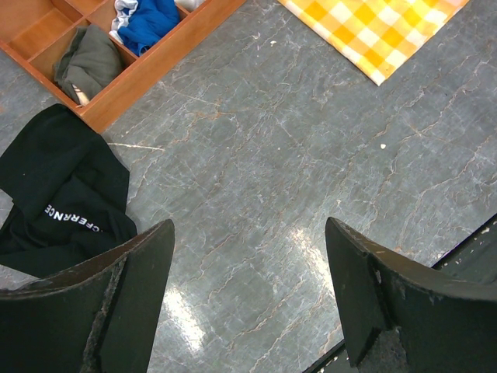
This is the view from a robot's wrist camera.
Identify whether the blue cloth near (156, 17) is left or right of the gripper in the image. left
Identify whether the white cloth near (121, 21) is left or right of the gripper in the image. left
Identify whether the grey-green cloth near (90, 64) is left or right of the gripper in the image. left
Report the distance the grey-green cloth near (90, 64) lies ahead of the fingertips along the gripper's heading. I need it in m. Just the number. 0.237
